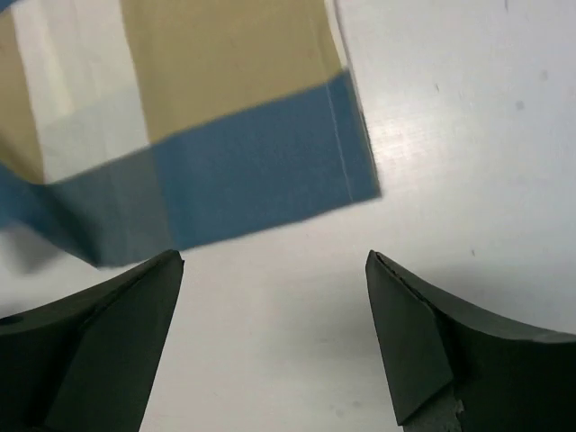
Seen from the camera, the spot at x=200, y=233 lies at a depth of 298 mm.
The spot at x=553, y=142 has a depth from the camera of 213 mm.
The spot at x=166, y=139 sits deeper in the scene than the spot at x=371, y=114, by 58 mm.
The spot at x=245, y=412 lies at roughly 292 mm from the camera.
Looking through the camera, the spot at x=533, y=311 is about 219 mm away.
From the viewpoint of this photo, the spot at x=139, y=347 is 109 mm away.
